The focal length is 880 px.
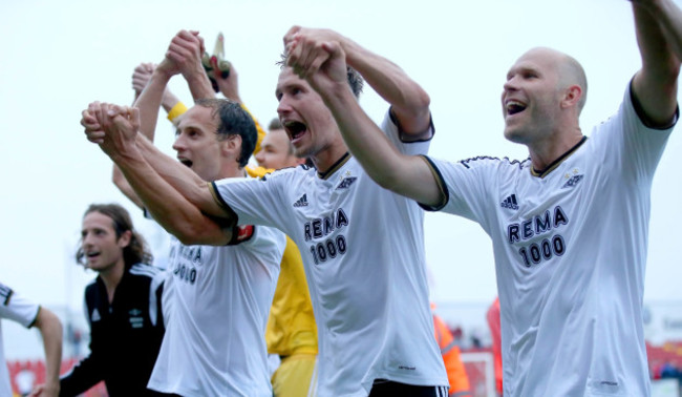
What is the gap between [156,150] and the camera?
15.3 feet

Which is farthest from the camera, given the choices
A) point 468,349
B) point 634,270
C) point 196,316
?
point 468,349

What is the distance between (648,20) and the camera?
3.25m

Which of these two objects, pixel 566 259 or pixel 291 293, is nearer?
pixel 566 259

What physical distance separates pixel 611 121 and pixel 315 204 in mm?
1441

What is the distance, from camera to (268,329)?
6641mm

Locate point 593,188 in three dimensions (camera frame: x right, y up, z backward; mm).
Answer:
(1039, 41, -3629)

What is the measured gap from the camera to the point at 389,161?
12.2 ft

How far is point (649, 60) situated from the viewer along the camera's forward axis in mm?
3324

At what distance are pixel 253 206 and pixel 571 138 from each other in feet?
5.48

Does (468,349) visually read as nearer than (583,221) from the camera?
No

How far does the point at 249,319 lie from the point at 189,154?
110 cm

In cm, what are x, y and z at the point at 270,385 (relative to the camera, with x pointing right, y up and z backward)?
(-44, -116, -546)

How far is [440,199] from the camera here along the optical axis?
3.99 metres

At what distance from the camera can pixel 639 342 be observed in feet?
11.4

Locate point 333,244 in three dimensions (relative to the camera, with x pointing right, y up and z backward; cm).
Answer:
(-4, -21, -414)

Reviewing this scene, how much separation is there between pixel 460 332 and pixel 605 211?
16629 millimetres

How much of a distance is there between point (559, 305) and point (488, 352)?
16.7 metres

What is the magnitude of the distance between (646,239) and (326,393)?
1575 mm

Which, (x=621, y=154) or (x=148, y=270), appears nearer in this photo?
(x=621, y=154)

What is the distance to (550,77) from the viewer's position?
13.0 ft

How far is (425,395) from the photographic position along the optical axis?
3.88 m

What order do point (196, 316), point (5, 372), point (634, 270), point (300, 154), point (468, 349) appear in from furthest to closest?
point (468, 349) → point (5, 372) → point (196, 316) → point (300, 154) → point (634, 270)
